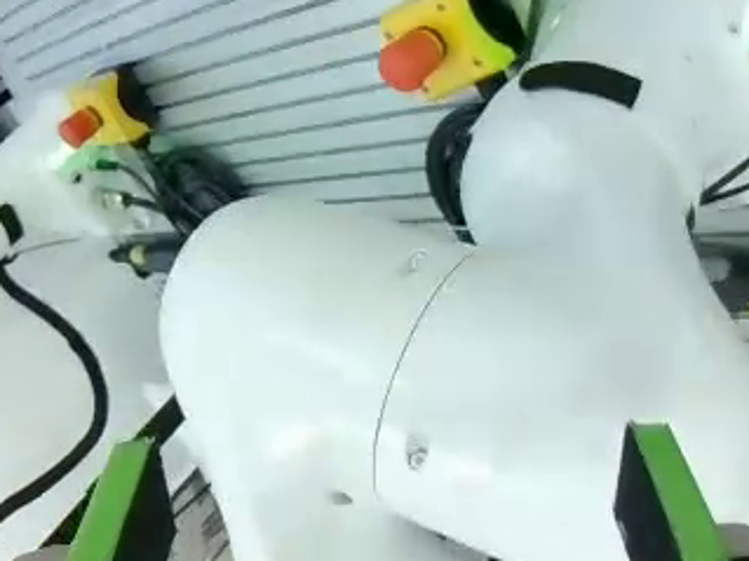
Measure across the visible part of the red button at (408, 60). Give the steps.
Physical span ≈ 4.9 cm
Edges: (387, 82), (435, 34)
Apparent span = sqrt((435 - 387)^2 + (82 - 34)^2) = 68 px
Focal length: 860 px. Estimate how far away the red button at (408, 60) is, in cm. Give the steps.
Distance from the camera = focal length * physical span / apparent span = 860 * 4.9 / 68 = 62.0 cm
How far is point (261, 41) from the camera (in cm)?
81.0
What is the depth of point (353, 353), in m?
0.303
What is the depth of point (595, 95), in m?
0.373
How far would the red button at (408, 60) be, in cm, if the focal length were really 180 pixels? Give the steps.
Distance from the camera = focal length * physical span / apparent span = 180 * 4.9 / 68 = 13.0 cm
